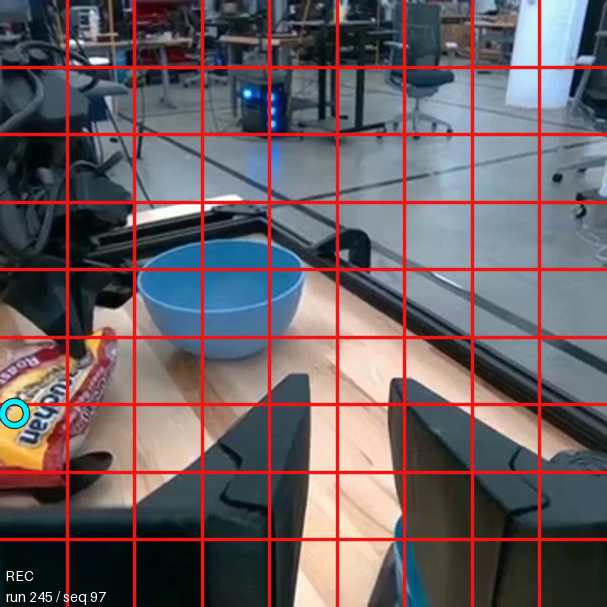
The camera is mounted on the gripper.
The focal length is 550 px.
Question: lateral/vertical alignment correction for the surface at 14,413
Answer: 20.1 centimetres to the left, then 13.9 centimetres down

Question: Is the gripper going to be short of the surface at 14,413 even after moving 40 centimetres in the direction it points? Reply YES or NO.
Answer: NO

